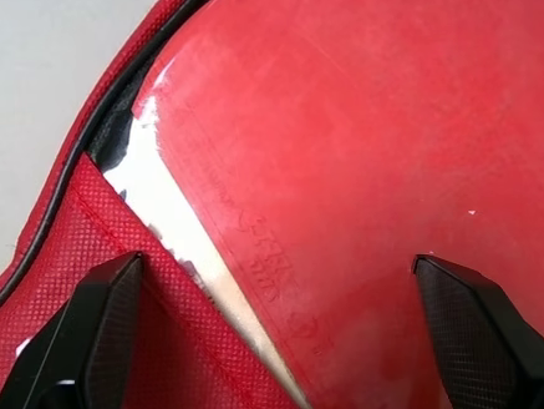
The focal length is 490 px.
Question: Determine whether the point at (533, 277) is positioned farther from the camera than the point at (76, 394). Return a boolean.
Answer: true

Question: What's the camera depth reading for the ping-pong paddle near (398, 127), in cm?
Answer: It's about 13.6 centimeters away.

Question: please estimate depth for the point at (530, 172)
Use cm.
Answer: 13.5 centimeters, roughly.

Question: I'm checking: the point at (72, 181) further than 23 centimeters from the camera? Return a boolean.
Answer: false

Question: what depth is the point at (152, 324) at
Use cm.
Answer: Close to 12.3 centimeters.

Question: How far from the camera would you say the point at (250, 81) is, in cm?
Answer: It's roughly 13.6 centimeters from the lens.

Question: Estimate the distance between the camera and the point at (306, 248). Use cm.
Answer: It's roughly 13.0 centimeters from the lens.

